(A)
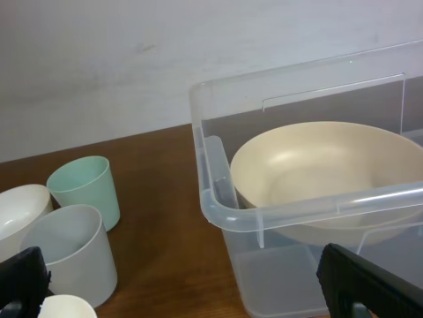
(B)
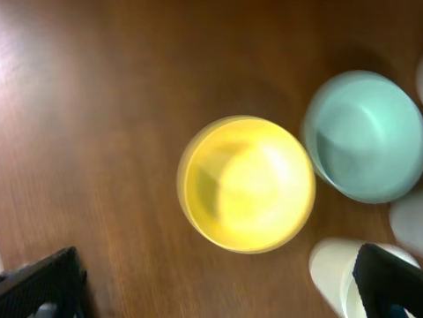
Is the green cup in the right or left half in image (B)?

right

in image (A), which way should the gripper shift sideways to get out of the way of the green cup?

right

